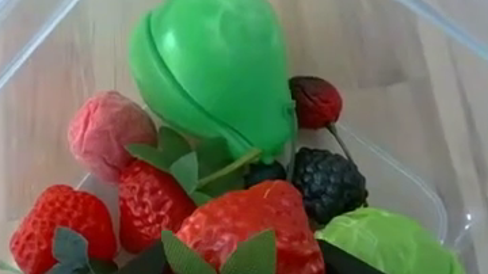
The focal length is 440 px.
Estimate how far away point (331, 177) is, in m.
0.14
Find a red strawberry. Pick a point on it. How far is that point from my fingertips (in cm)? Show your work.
Where the fingertips would meet: pixel (248, 262), depth ~ 11.0 cm
Red strawberry: pixel (67, 208), depth ~ 13.2 cm
Forward = object depth - fingertip depth = 13.2 - 11.0 = 2.2 cm
Right of the fingertips ~ -5.3 cm
Down from the fingertips ~ -1.2 cm
Total distance = sqrt(forward**2 + right**2 + down**2) = sqrt(2.2**2 + (-5.3)**2 + (-1.2)**2) = 5.9 cm
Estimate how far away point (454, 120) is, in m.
0.17
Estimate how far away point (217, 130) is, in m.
0.13
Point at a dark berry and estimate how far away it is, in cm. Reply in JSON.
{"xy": [330, 181], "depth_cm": 13.6}
